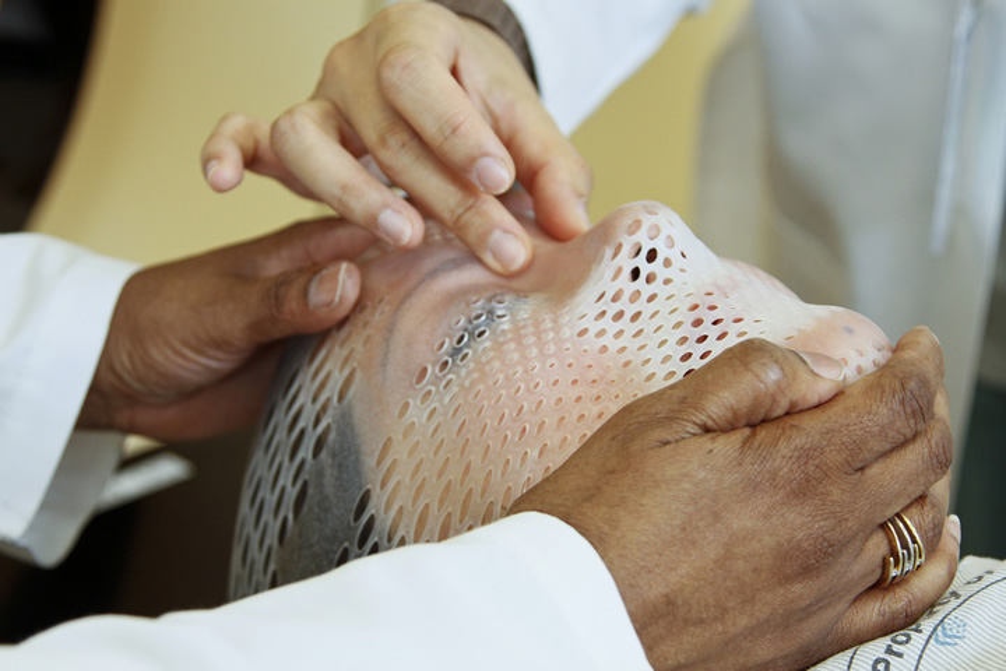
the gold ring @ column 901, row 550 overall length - 0.7in
